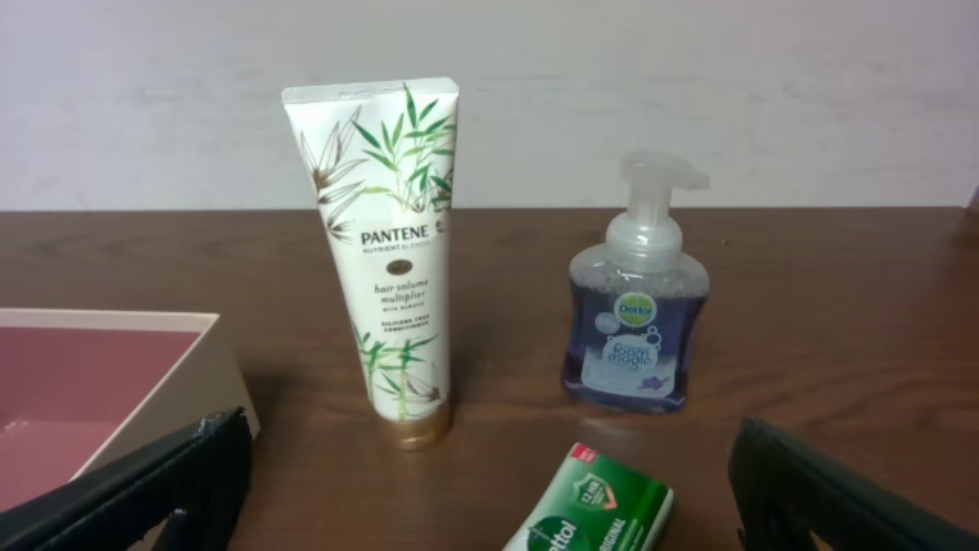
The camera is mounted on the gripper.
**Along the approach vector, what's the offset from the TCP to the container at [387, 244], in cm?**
Looks like 15.4 cm.

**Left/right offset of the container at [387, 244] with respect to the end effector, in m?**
It's 0.048 m to the left.

